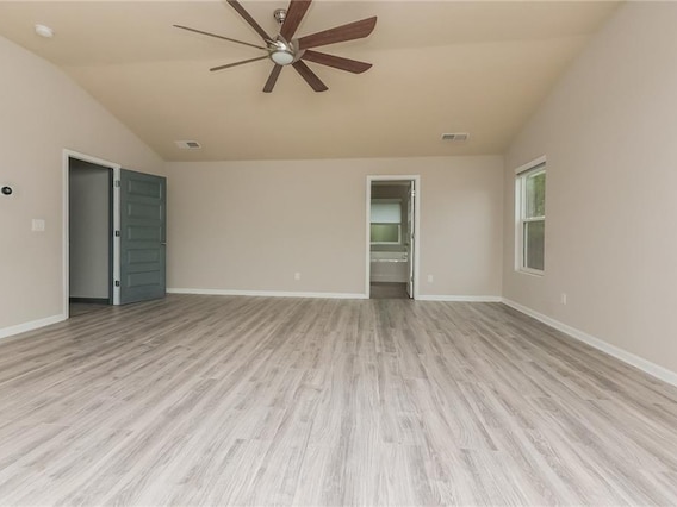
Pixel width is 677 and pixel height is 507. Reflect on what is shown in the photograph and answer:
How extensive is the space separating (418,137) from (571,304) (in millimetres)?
3103

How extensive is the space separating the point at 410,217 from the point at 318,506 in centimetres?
540

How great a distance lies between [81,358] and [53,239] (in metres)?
2.04

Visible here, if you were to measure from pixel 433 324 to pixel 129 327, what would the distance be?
139 inches

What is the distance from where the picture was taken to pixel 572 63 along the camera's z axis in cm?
378

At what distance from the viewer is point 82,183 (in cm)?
532

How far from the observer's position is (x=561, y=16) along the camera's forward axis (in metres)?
3.21

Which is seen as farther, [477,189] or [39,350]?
[477,189]

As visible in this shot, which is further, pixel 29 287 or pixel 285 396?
pixel 29 287

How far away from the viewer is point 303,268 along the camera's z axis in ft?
20.5

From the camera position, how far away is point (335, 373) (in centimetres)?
262

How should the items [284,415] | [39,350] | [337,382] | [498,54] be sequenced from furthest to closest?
[498,54]
[39,350]
[337,382]
[284,415]

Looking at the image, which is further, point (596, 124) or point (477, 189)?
point (477, 189)

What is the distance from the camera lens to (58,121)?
409 centimetres

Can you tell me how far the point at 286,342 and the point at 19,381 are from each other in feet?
6.57

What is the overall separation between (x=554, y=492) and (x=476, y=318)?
3372mm

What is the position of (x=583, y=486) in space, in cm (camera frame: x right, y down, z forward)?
(99, 94, 142)

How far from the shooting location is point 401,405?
2.11 m

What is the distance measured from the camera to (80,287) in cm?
535

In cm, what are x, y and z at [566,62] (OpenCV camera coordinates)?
(246, -207, 381)

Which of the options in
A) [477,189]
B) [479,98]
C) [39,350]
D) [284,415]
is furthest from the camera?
[477,189]

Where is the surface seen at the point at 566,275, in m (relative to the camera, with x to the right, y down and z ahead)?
(2.53, 0.25, 3.91)

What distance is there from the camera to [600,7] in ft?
10.2
